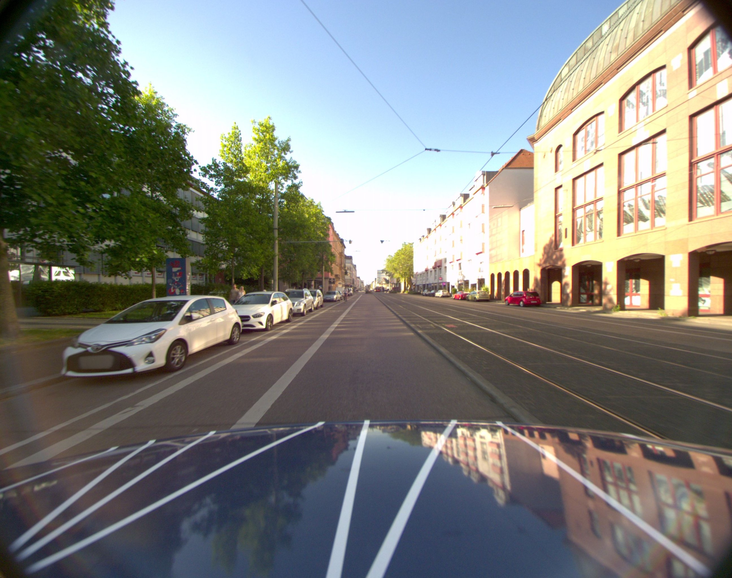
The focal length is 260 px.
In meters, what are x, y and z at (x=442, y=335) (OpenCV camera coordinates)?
(3.36, 1.95, 11.45)

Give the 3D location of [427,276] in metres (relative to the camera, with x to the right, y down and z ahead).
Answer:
(16.59, -4.13, 70.46)

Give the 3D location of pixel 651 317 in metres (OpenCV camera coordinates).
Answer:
(19.37, 1.77, 17.52)

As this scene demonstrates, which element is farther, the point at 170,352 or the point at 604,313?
the point at 604,313

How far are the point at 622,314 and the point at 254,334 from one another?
22260mm

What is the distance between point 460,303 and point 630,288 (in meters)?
20.3

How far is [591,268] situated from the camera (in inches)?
743

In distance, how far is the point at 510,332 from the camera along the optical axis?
12.3 meters

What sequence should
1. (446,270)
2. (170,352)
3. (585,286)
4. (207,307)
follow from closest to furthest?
(170,352), (207,307), (585,286), (446,270)

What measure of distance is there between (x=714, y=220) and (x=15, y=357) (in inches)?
1035

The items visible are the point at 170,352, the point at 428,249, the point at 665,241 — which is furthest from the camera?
the point at 428,249

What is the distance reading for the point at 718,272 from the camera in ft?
46.8

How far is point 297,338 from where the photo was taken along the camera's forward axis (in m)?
9.14

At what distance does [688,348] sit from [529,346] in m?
6.02

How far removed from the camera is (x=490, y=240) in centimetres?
3498

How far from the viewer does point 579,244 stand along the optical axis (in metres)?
20.2

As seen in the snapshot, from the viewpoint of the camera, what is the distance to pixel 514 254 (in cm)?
3497

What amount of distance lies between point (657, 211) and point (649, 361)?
13.7 m

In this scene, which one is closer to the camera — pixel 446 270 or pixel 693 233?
pixel 693 233

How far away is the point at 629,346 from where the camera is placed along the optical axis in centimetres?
943

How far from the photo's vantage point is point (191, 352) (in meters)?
5.69

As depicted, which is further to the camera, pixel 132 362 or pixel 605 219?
pixel 605 219

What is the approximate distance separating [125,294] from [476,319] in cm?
2162
